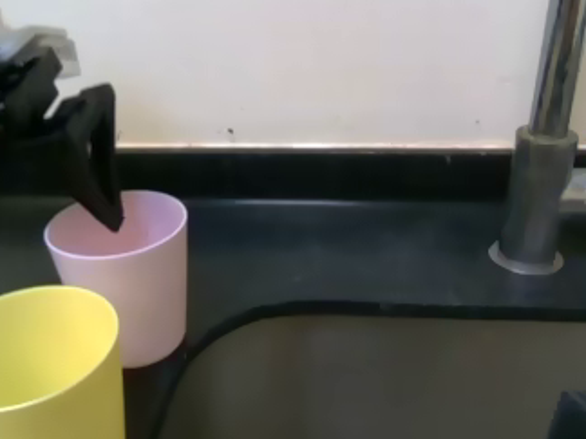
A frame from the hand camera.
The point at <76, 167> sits 11 in from the camera.
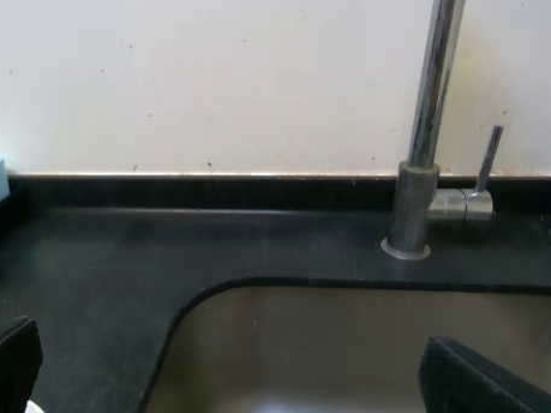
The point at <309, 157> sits 19 in from the camera.
